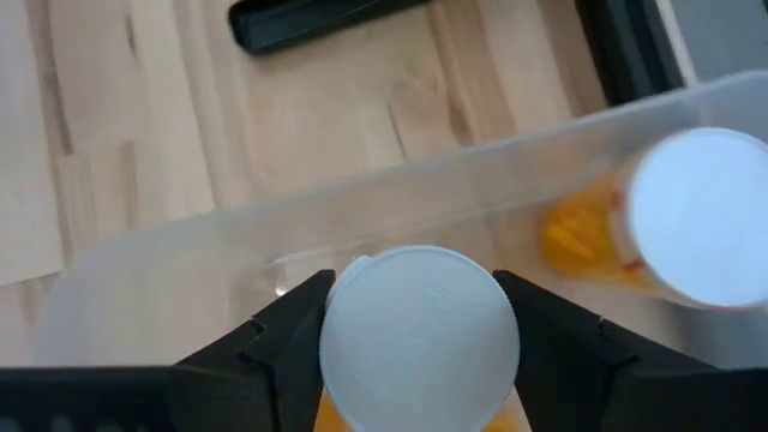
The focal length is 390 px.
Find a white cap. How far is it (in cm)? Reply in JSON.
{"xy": [420, 340], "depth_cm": 8.4}
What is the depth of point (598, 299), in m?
0.16
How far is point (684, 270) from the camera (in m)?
0.09
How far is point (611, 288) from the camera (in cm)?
16.0
